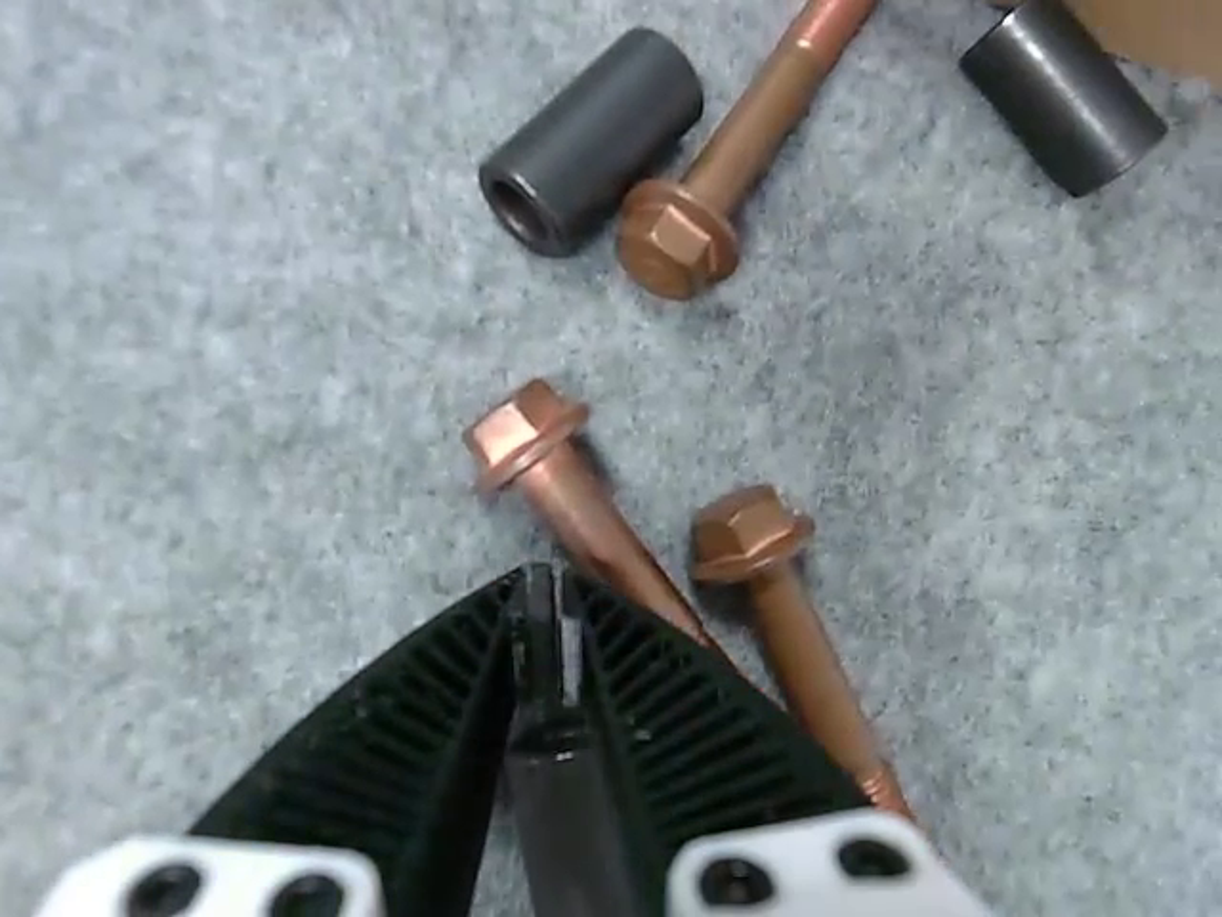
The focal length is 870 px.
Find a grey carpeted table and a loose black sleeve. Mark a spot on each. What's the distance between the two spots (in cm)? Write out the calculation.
Grey carpeted table: at (231, 383), depth ≈ 12.1 cm
Loose black sleeve: at (590, 136), depth ≈ 12.3 cm
Difference across the image ≈ 6.1 cm
Depth difference = 12.3 - 12.1 = 0.2 cm
Total distance = sqrt(difference across the image^2 + depth difference^2) = sqrt(6.1^2 + 0.2^2) = 6.1 cm
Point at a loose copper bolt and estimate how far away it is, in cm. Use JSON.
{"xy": [554, 476], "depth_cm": 12.1}
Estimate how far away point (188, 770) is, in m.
0.116
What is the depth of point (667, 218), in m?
0.124
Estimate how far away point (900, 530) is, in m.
0.141
